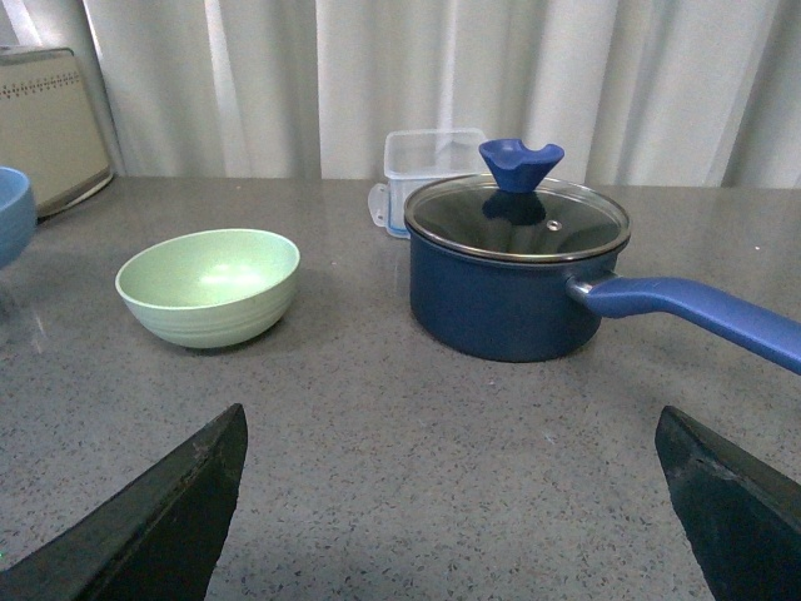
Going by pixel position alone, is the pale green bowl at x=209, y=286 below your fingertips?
No.
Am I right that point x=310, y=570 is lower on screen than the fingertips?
Yes.
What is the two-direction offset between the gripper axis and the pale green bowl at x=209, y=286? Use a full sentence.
Move the gripper 175 mm to the left and 131 mm down.
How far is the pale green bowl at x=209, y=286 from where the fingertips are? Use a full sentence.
The Euclidean distance from the gripper fingertips to the pale green bowl is 376 mm.
